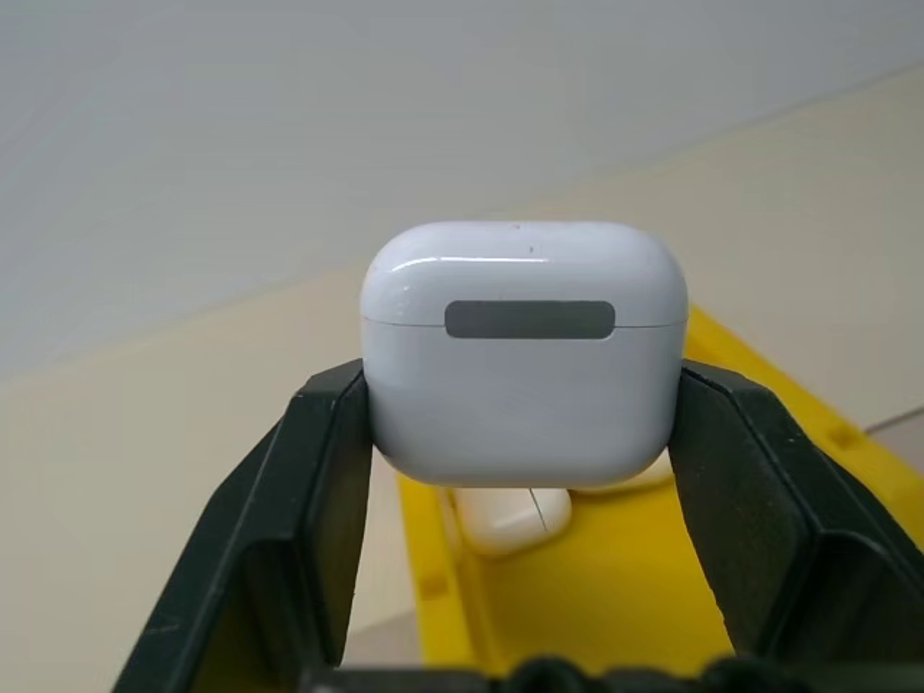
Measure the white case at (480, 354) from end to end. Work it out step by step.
Actual span ≈ 4.8 cm
Opposite edges: (363, 354), (680, 354)
Apparent span = 680 - 363 = 317 px
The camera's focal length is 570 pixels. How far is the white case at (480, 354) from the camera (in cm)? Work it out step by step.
Distance = focal length × actual span / apparent span = 570 × 4.8 / 317 = 8.6 cm
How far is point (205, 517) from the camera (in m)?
0.063
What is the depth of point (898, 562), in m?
0.057
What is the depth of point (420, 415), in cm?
8.7
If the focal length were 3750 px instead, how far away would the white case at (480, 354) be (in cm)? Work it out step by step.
Distance = focal length × actual span / apparent span = 3750 × 4.8 / 317 = 56.8 cm
